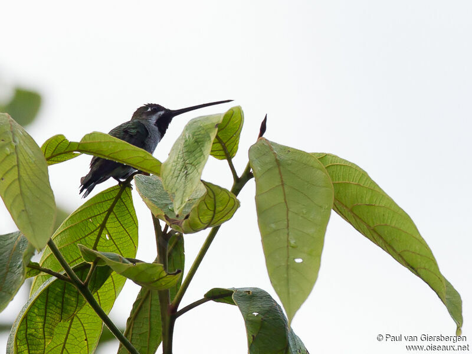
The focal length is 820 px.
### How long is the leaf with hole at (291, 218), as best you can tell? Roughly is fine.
9 centimetres

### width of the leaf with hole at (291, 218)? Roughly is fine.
4 centimetres

